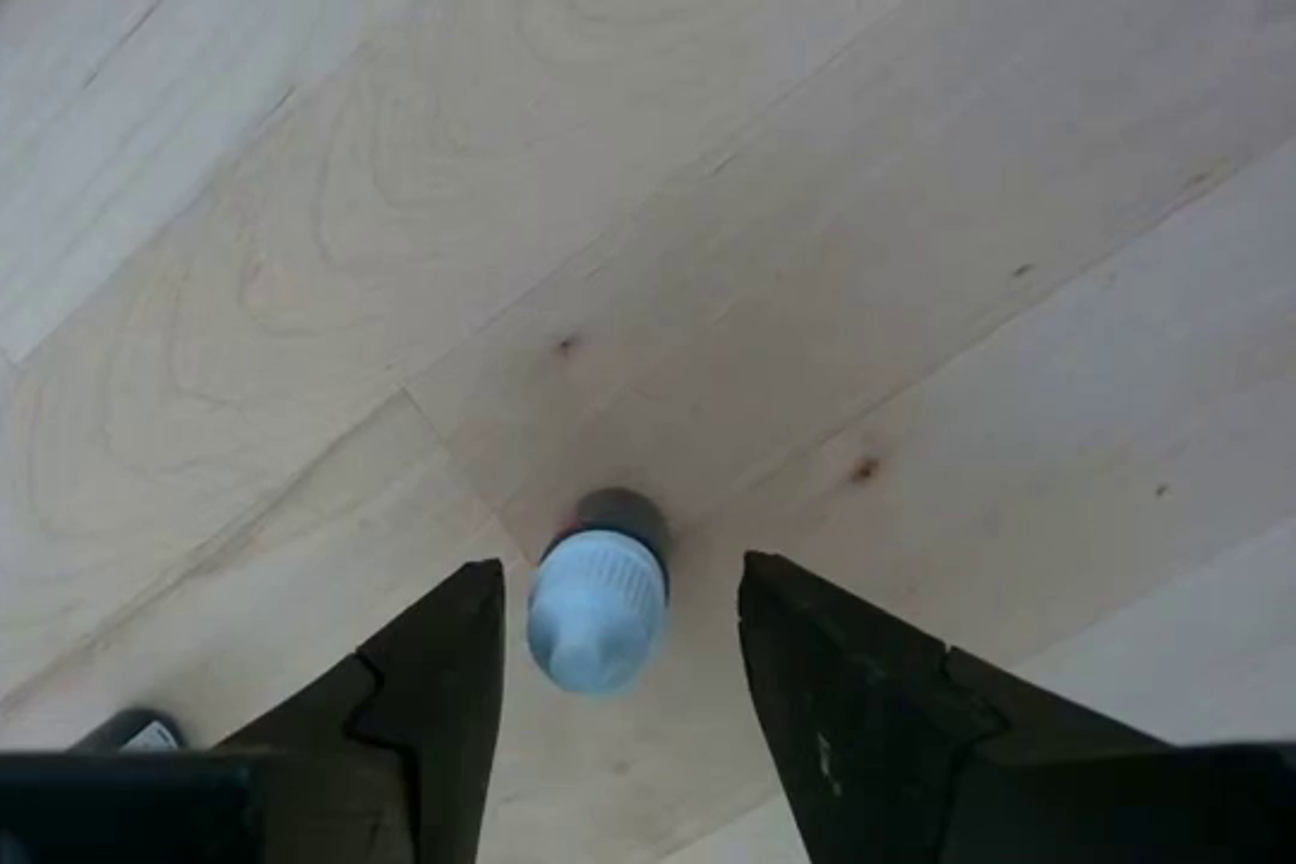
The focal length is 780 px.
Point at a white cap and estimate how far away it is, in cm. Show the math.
Location: (598, 589)
Endpoints: (597, 531), (597, 692)
Size in the image = 692 − 531 = 161 px
Physical size ≈ 2.1 cm
Distance from the camera = focal length × physical size ÷ size in the image = 780 × 2.1 ÷ 161 = 10.2 cm
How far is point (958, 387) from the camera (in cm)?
11.6
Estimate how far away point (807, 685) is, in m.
0.083
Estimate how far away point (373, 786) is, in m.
0.052
